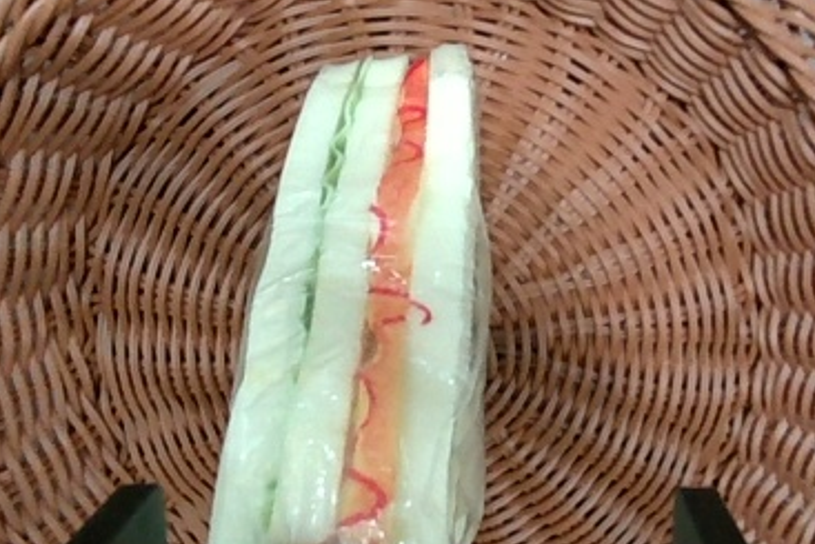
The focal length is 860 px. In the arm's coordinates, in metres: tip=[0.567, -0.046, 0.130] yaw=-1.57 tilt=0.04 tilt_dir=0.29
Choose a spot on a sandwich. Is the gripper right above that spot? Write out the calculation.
Sandwich: pixel (365, 371)
Going straight down, the gripper lands at: (430, 477)
Error right in the image ≈ -0.014 m
Error up in the image ≈ 0.020 m
Image right, in the arm's axes = (cos(yaw), sin(yaw)) = (cos(-1.57), sin(-1.57)) = (0.001, -1.000)
Image up, in the arm's axes = (-sin(yaw), cos(yaw)) = (1.000, 0.001)
Move = error right × image right + error up × image up = -0.014 × (0.001, -1.000) + 0.020 × (1.000, 0.001) = (0.020, 0.014) m
Target = tip + move = (0.567, -0.046) + (0.020, 0.014) = (0.587, -0.032) m
Length of the move = √(0.020² + 0.014²) = 0.024 m
Lined up (within 0.02 m)? 0.024 ≥ 0.02, so no
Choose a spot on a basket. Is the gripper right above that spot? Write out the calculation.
Basket: pixel (707, 192)
Going straight down, the gripper lands at: (430, 477)
Error right in the image ≈ 0.080 m
Error up in the image ≈ 0.048 m
Image right, in the arm's axes = (cos(yaw), sin(yaw)) = (cos(-1.57), sin(-1.57)) = (0.001, -1.000)
Image up, in the arm's axes = (-sin(yaw), cos(yaw)) = (1.000, 0.001)
Move = error right × image right + error up × image up = 0.080 × (0.001, -1.000) + 0.048 × (1.000, 0.001) = (0.048, -0.080) m
Target = tip + move = (0.567, -0.046) + (0.048, -0.080) = (0.615, -0.126) m
Length of the move = √(0.048² + (-0.080)²) = 0.093 m
Lined up (within 0.02 m)? 0.093 ≥ 0.02, so no
